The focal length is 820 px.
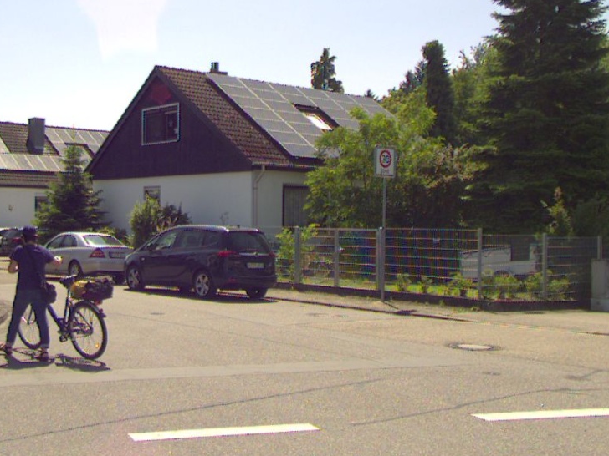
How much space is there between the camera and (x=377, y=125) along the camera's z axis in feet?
84.1

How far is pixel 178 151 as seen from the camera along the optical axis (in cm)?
2915

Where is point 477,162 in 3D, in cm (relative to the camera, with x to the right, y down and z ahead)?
(497, -187, 2566)

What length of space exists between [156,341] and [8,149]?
1433 inches

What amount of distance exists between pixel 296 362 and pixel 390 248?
1696cm

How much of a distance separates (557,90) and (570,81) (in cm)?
82

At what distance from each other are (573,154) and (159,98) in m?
14.1

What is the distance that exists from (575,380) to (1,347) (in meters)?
6.32

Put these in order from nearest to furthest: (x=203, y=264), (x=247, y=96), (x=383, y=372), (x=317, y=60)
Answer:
(x=383, y=372) < (x=203, y=264) < (x=247, y=96) < (x=317, y=60)

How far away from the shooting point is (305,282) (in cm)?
2111

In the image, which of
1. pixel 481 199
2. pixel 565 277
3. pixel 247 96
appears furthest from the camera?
pixel 247 96

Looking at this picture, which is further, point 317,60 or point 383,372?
point 317,60

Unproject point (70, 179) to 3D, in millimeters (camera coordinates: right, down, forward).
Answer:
(-9272, -1826, 31661)

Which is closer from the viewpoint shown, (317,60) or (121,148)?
(121,148)

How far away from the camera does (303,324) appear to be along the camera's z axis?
43.2ft

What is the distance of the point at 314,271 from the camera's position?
78.9 feet

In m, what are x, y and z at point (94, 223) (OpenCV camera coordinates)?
(-8.73, -0.17, 33.39)

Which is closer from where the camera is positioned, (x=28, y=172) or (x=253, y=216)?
(x=253, y=216)

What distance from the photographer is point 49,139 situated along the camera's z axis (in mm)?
46814

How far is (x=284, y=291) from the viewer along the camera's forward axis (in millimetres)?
19358

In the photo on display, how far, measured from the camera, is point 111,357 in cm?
907

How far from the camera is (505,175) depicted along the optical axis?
941 inches

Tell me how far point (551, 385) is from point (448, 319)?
6.26 metres
